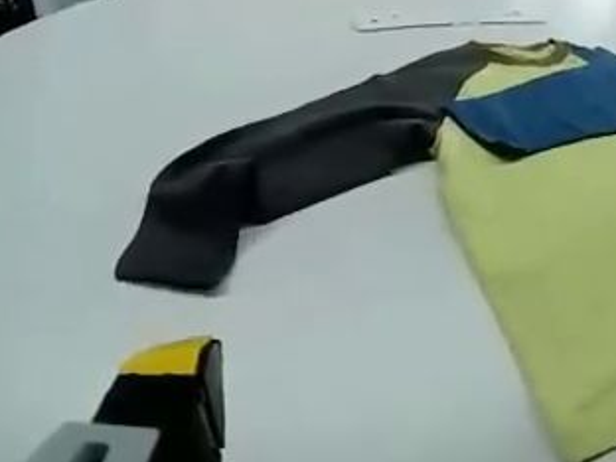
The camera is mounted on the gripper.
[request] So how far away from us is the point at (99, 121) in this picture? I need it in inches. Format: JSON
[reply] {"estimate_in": 18.4}
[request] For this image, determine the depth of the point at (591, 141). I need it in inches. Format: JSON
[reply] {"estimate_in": 11.6}
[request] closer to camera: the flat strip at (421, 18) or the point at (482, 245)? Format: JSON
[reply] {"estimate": "point at (482, 245)"}
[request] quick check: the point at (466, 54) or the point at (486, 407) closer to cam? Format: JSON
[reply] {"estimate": "point at (486, 407)"}
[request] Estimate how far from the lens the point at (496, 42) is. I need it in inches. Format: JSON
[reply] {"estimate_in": 17.8}
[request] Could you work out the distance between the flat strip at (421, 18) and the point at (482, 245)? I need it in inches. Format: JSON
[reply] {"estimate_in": 16.4}
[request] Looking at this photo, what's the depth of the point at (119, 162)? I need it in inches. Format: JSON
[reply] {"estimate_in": 15.7}
